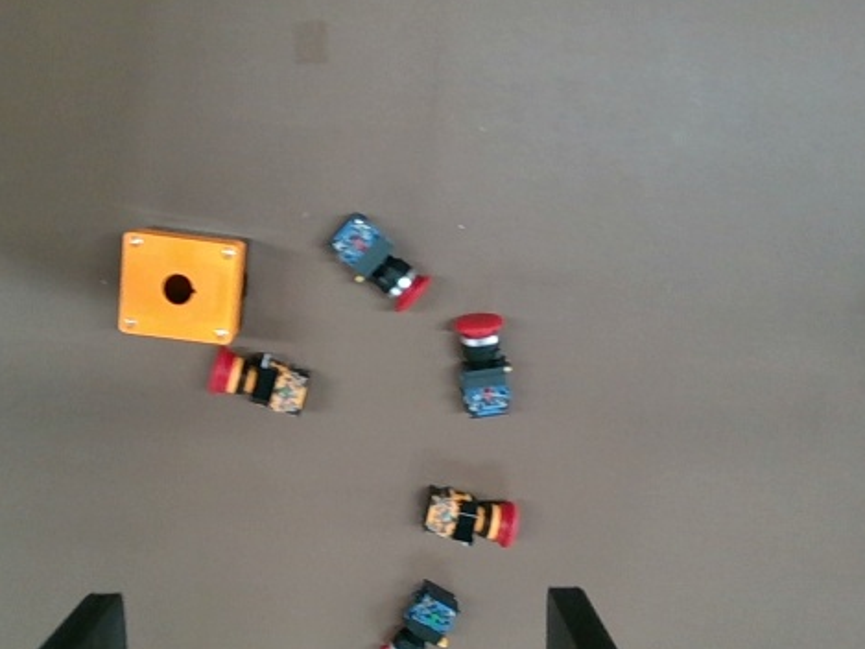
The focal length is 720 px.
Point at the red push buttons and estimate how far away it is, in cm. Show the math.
Location: (469, 515)
Edges: (425, 507), (517, 530)
Span in the image = √((517 - 425)² + (530 - 507)²) = 95 px
Real span ≈ 7.8 cm
Depth = focal length · real span / span in the image = 720 · 7.8 / 95 = 59.1 cm
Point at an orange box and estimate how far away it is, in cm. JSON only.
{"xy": [181, 284], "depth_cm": 50.4}
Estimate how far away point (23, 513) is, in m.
0.593
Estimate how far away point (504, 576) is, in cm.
62.6
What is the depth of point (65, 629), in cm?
13.2
